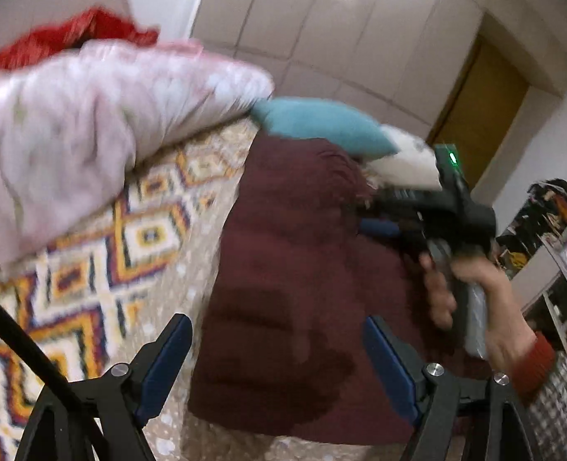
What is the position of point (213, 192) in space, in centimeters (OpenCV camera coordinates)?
(-13.5, -7.5, 48.1)

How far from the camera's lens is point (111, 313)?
0.233 m

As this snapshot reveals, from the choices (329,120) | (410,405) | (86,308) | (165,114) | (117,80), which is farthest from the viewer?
(329,120)

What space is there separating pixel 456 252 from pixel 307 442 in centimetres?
24.7

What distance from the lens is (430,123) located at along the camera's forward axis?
1776mm

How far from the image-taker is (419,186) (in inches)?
32.02

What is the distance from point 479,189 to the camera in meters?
2.542

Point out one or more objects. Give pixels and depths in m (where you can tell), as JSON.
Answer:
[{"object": "white pillow", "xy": [408, 158], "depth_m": 0.787}, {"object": "large dark maroon garment", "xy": [288, 286]}, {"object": "red blanket", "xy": [65, 38]}, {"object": "pink floral duvet", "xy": [52, 145]}, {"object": "patterned bedspread", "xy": [73, 270], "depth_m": 0.250}, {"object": "teal pillow", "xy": [321, 125], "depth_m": 0.700}]

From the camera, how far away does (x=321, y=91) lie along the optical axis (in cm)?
177.9

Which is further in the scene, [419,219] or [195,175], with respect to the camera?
[195,175]

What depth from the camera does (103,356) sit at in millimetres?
194

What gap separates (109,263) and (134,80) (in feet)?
1.057

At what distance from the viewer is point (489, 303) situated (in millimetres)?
175

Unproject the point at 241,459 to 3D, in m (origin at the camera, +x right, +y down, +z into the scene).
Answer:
(-0.039, 0.215, 0.165)

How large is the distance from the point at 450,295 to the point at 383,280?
0.086 m

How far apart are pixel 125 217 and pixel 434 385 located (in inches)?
16.97

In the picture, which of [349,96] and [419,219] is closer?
[419,219]

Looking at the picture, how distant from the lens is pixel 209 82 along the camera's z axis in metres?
0.568
